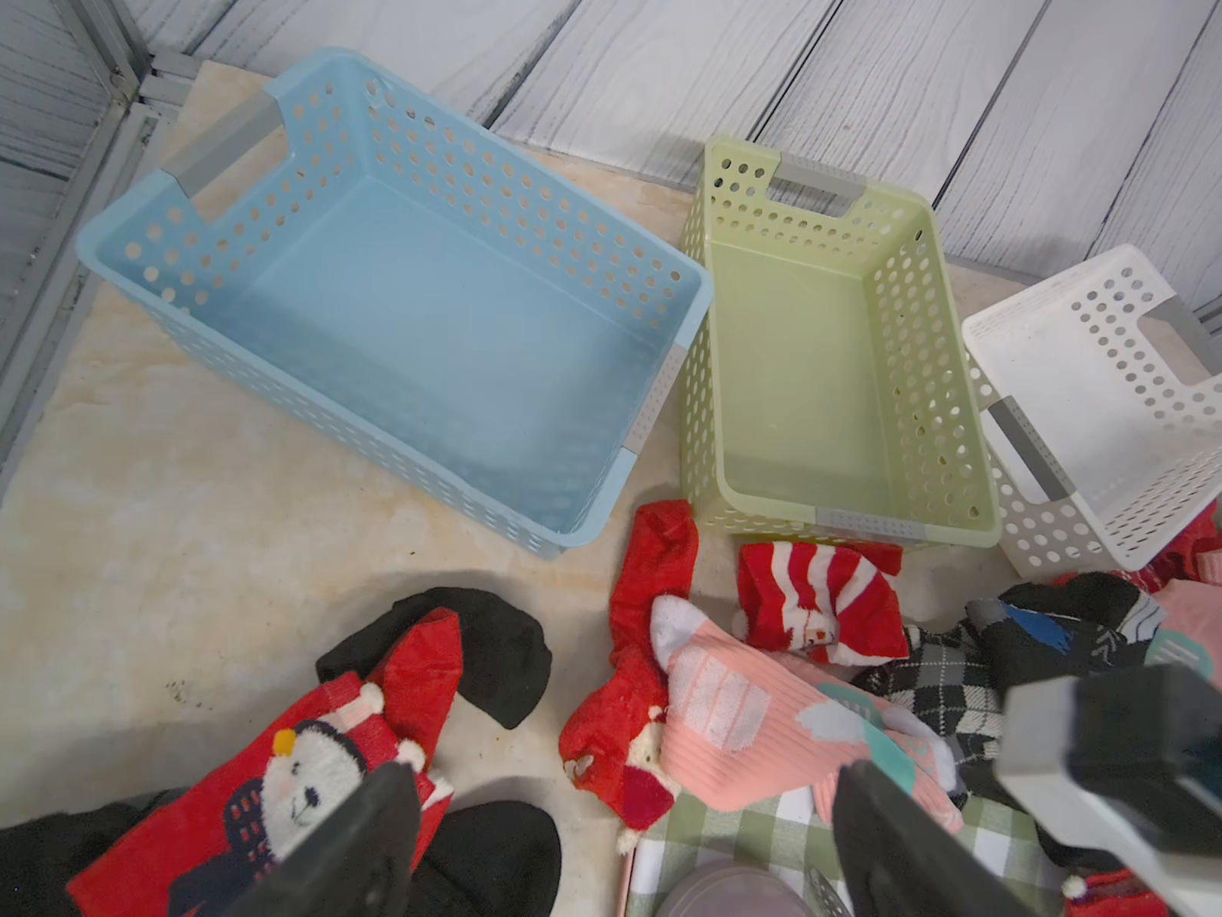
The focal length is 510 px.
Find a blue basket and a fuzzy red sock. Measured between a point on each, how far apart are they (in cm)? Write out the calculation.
Blue basket: at (418, 291), depth ≈ 38.1 cm
Fuzzy red sock: at (612, 730), depth ≈ 27.9 cm
Offset in the image plane ≈ 29.7 cm
Depth offset = 38.1 − 27.9 = 10.2 cm
Distance = √(offset in the image plane² + depth offset²) = √(29.7² + 10.2²) = 31.4 cm
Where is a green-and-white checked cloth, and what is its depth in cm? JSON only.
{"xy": [774, 835], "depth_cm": 31.1}
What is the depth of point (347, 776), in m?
0.23
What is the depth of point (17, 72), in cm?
34.5
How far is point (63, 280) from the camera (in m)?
0.35
